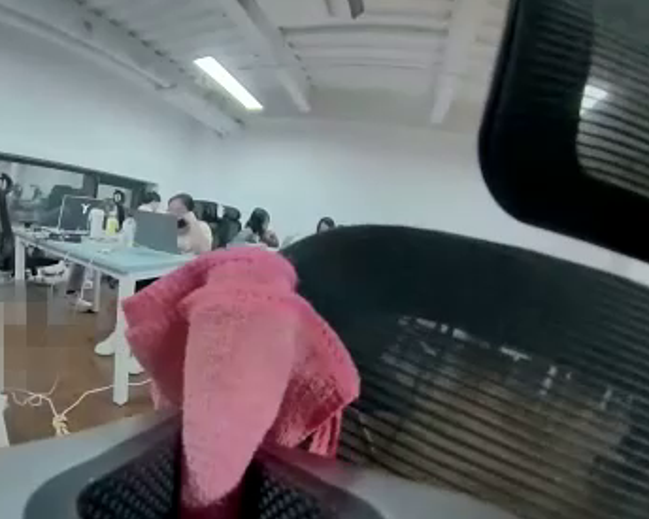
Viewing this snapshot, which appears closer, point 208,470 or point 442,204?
point 208,470

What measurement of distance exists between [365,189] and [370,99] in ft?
3.916

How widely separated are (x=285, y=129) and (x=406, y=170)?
5.497 ft

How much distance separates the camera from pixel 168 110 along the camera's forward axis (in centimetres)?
333.0

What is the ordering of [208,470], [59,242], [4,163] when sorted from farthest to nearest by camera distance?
[4,163]
[59,242]
[208,470]

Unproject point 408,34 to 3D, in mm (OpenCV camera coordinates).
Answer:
(881, -1957, 2312)

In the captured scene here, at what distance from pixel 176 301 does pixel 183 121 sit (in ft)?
14.910

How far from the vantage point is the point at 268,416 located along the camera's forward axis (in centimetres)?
7.6

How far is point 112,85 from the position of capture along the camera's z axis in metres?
2.421

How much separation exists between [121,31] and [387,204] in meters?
3.519

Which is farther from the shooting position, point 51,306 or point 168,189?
point 168,189

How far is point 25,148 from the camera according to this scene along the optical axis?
5.452 ft

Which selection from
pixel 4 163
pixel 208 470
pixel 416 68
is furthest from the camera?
pixel 416 68

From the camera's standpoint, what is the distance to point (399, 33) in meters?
2.304

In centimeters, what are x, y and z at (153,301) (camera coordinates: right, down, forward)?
(-6.1, 1.5, 8.9)

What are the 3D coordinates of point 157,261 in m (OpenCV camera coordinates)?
(-0.773, 0.003, 1.180)

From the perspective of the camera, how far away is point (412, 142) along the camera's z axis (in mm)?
3536

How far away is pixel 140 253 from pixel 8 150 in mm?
2223

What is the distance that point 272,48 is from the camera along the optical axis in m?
2.391

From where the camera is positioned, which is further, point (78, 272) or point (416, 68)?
point (416, 68)

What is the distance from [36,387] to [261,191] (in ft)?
11.338

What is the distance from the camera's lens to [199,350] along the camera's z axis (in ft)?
0.246

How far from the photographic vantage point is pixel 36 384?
86.0cm
